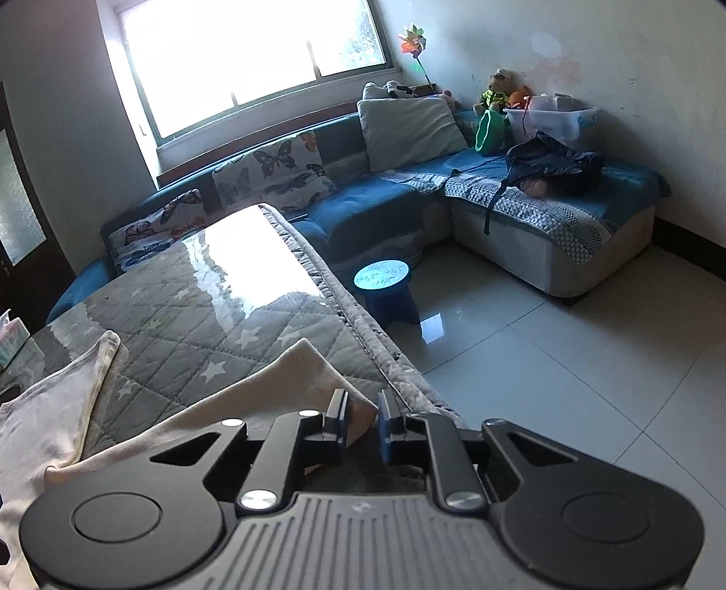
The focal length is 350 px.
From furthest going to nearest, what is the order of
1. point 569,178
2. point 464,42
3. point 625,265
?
1. point 464,42
2. point 625,265
3. point 569,178

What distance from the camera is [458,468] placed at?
64 millimetres

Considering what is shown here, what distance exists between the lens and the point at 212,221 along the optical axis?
1.77 metres

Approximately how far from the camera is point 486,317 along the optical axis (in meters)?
1.21

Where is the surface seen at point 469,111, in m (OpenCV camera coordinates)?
(0.675, -1.175, 1.934)

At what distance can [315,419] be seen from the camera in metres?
0.10

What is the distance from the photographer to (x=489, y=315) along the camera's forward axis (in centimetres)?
121.6

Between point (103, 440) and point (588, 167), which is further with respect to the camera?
point (588, 167)

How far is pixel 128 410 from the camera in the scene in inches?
8.79

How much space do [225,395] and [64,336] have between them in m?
0.51

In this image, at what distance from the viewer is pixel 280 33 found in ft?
7.15

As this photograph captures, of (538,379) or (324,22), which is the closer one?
(538,379)

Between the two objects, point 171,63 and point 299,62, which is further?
point 299,62

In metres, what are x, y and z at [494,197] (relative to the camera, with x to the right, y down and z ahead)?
(0.489, -0.368, 1.205)

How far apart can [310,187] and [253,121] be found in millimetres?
1066

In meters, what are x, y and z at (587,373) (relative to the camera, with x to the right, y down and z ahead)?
(0.675, 0.228, 0.872)

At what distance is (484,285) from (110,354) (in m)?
1.32

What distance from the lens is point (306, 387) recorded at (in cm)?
16.5

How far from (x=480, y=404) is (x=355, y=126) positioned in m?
1.72

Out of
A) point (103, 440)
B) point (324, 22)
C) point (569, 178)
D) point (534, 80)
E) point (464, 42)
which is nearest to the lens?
point (103, 440)

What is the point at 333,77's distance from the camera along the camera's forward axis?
8.152ft

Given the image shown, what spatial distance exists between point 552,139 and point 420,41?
1318mm

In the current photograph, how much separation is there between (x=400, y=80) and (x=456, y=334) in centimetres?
240.7
